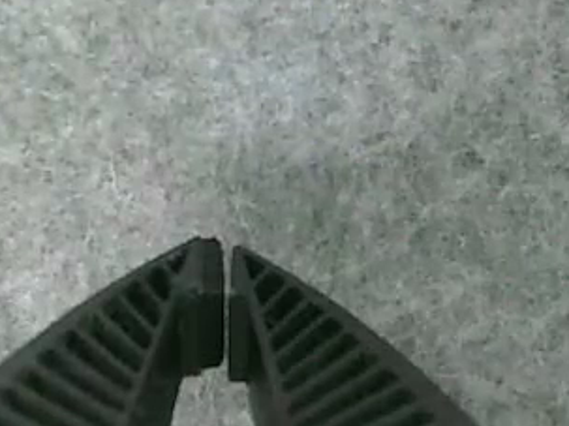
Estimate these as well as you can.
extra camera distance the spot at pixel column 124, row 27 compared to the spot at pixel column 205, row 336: 47 millimetres
